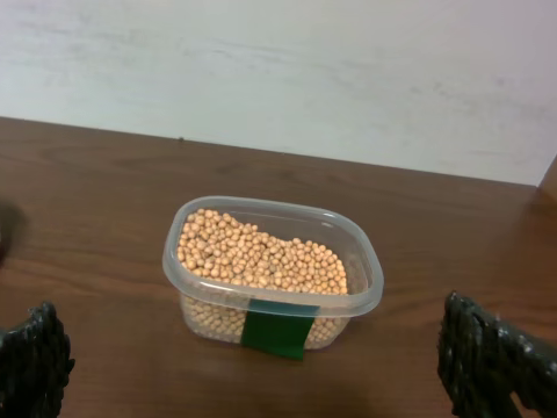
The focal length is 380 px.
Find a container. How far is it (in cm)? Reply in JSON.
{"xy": [217, 302], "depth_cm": 24.0}
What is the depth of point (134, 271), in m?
0.339
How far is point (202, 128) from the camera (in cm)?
59.7
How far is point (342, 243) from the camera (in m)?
0.321
